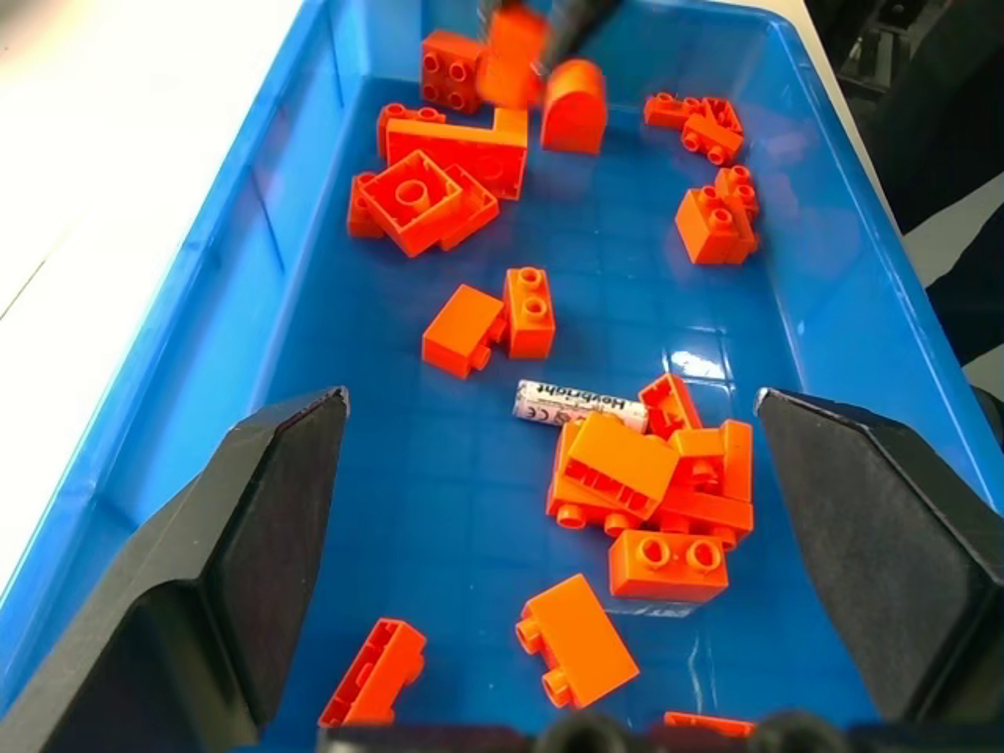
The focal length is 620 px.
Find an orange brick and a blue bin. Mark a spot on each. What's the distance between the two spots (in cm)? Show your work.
Orange brick: pixel (567, 626), depth ≈ 16.6 cm
Blue bin: pixel (276, 306), depth ≈ 22.3 cm
Difference in the image plane ≈ 13.6 cm
Depth difference = 22.3 − 16.6 = 5.7 cm
Straight-line distance = √(difference in the image plane² + depth difference²) = √(13.6² + 5.7²) = 14.7 cm
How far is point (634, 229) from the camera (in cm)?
27.7
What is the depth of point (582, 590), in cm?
17.3
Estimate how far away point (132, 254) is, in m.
0.246
